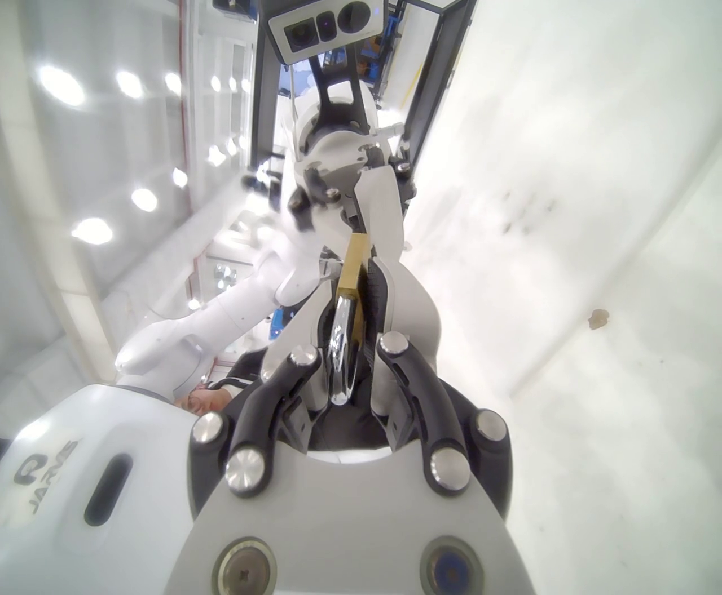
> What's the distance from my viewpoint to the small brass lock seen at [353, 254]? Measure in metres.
Roughly 0.127 metres.
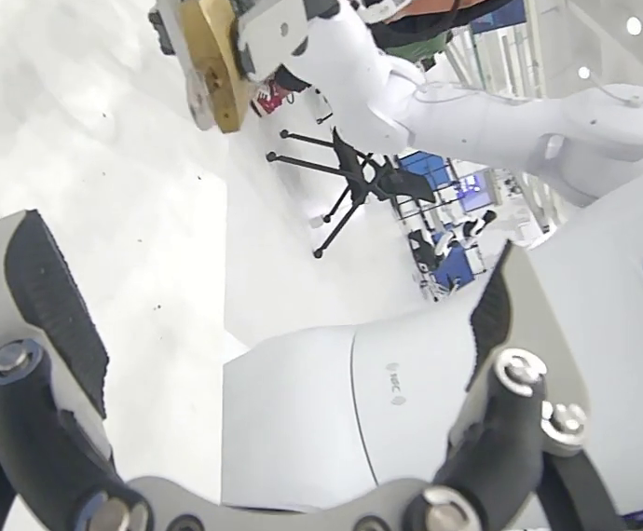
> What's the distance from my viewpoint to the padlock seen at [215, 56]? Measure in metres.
Roughly 0.138 metres.
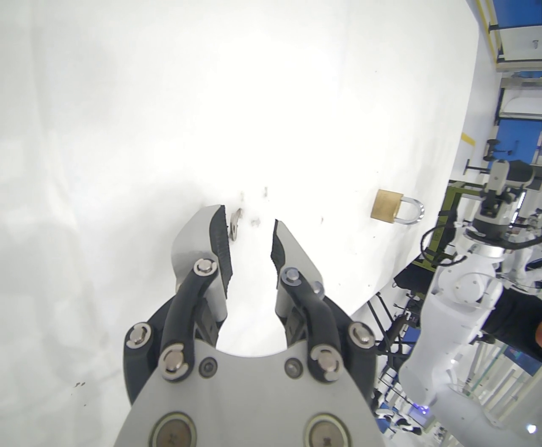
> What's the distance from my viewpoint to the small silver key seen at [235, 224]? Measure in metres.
Roughly 0.160 metres.
